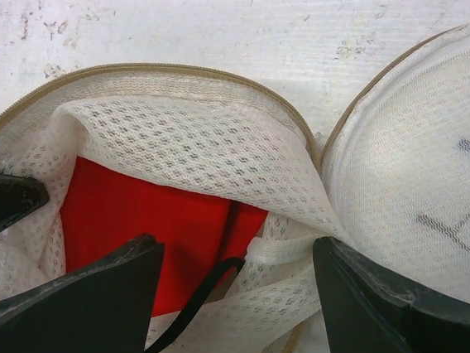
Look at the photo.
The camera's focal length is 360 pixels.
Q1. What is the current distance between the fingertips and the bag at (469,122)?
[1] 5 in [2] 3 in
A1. 1

